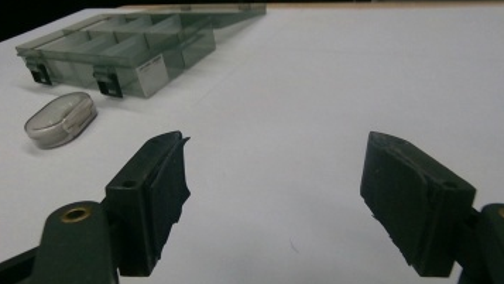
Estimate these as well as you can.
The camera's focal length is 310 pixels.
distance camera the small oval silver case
247 millimeters
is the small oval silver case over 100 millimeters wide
No
